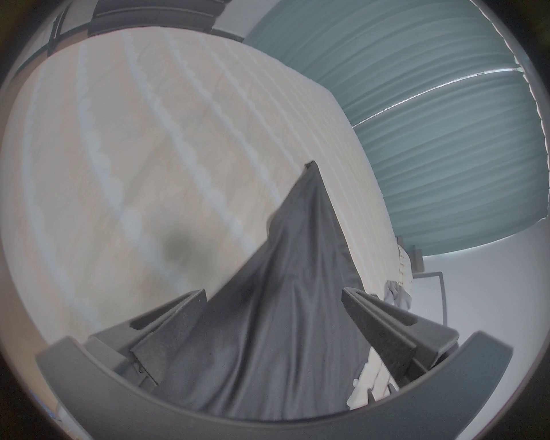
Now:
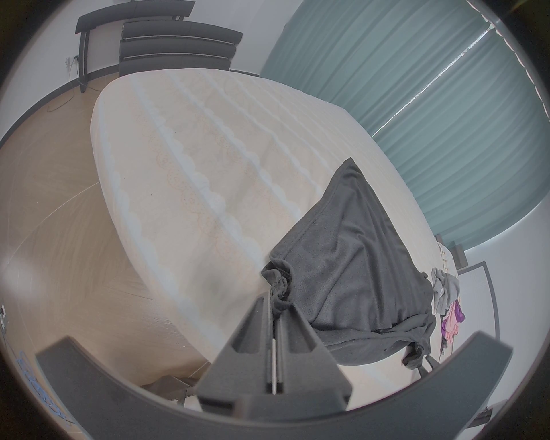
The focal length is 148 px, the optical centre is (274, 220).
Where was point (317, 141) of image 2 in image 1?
[265, 134]
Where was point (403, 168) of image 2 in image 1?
[379, 166]
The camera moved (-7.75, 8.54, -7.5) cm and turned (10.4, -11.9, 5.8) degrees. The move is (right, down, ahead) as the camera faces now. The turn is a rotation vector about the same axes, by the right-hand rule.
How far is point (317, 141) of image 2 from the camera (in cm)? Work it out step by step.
Match in image 1: (265, 134)
Lens distortion: too large to triangulate
Depth by eye ≈ 31.0 cm
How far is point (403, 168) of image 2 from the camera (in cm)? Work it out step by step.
Match in image 1: (379, 166)
Lens distortion: too large to triangulate
Depth by eye ≈ 114.4 cm
